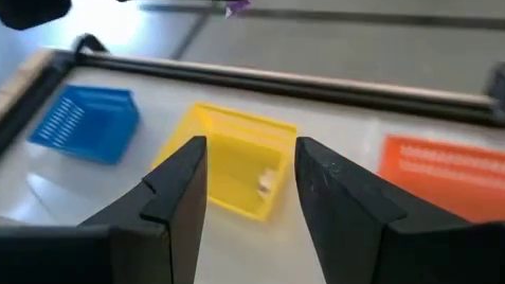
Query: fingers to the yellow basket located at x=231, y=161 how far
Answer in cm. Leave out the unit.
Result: 34.6
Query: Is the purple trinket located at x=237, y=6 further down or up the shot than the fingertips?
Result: up
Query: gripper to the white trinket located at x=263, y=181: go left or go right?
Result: right
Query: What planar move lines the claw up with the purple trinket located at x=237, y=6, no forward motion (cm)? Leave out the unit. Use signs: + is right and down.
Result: (-0.5, -3.7)
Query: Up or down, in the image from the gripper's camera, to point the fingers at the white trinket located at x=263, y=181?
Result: down
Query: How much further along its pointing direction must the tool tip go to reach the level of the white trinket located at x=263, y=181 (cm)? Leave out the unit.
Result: 25.1
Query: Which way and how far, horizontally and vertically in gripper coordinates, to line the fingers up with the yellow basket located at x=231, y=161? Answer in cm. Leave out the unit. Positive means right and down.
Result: (-0.4, 17.9)
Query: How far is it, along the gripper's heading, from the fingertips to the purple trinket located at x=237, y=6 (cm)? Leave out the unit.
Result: 9.1
